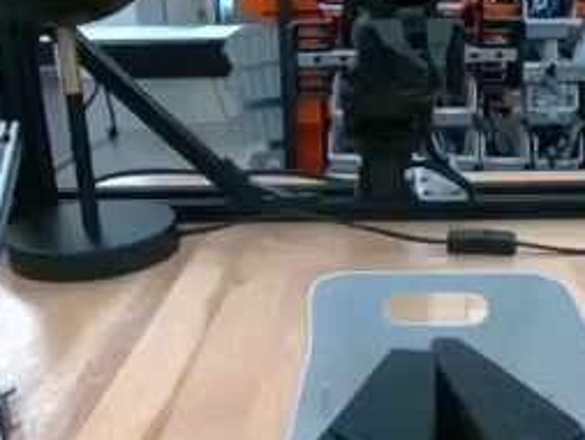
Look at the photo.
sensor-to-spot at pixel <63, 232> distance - 69.5 centimeters.
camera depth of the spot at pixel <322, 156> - 268.3 centimeters.
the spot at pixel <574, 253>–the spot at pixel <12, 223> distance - 52.0 centimeters.
